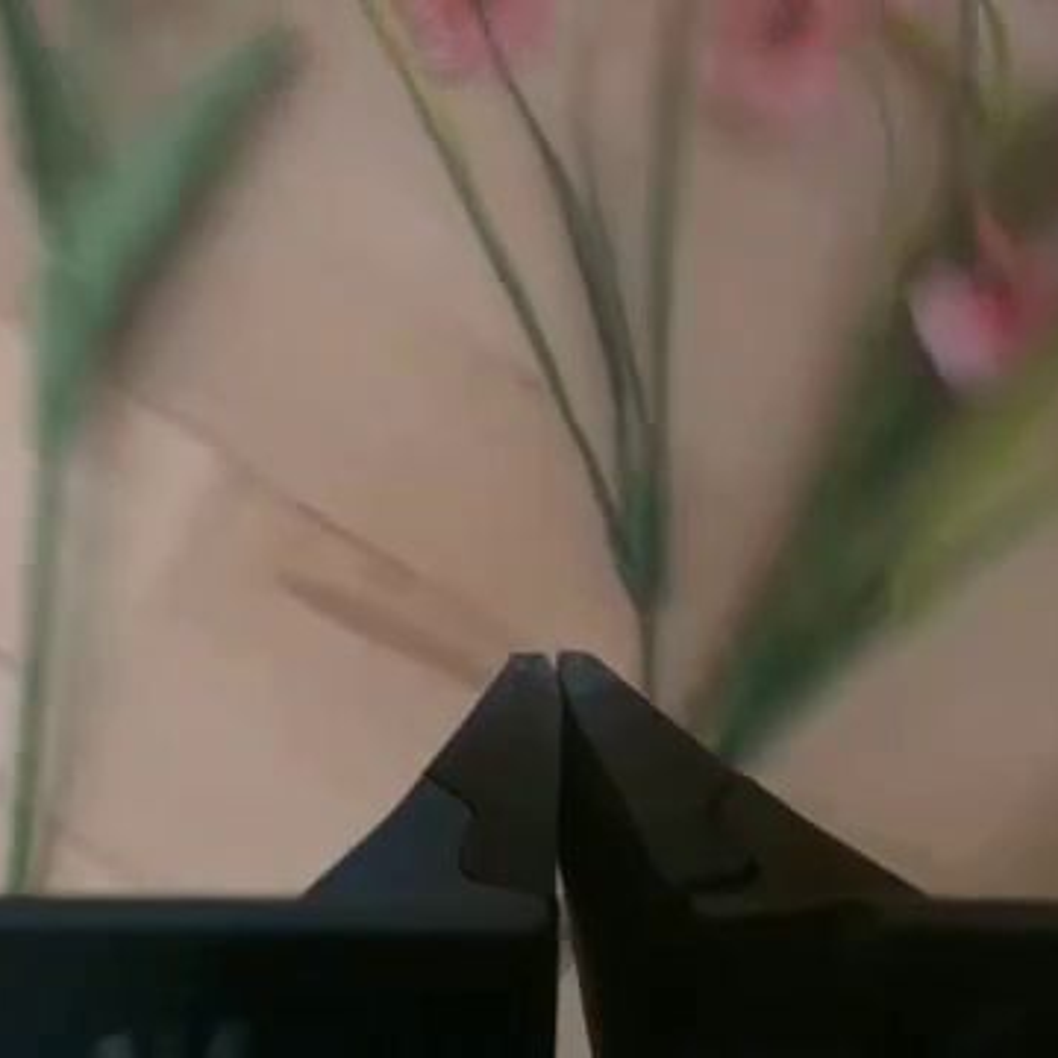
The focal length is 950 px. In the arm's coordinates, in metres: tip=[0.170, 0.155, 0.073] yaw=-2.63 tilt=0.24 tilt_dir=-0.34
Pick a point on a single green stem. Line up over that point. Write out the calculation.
Single green stem: pixel (624, 442)
Going straight down, the gripper lands at: (580, 537)
Offset right in the image ≈ 0.008 m
Offset up in the image ≈ 0.020 m
Image right, in the arm's axes = (cos(yaw), sin(yaw)) = (cos(-2.63), sin(-2.63)) = (-0.872, -0.490)
Image up, in the arm's axes = (-sin(yaw), cos(yaw)) = (0.490, -0.872)
Move = offset right × image right + offset up × image up = 0.008 × (-0.872, -0.490) + 0.020 × (0.490, -0.872) = (0.003, -0.021) m
New position = tip + move = (0.170, 0.155) + (0.003, -0.021) = (0.173, 0.134) m
Length of the move = √(0.003² + (-0.021)²) = 0.021 m
Lined up to begin with (within 0.02 m)? 0.021 ≥ 0.02, so no
